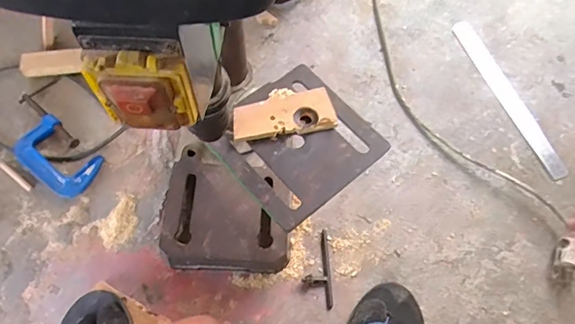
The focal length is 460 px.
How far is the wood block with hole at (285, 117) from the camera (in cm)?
53.7
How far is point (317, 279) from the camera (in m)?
0.642
